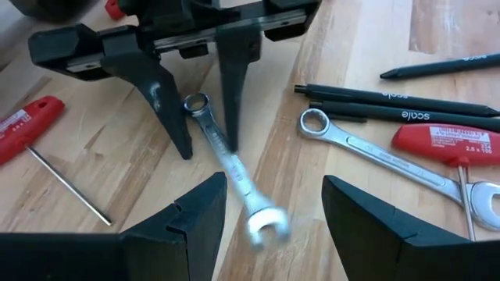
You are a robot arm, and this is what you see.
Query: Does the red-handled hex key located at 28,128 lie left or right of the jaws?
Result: Left
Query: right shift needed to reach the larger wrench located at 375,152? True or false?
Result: True
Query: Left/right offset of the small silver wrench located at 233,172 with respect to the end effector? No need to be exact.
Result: Left 2cm
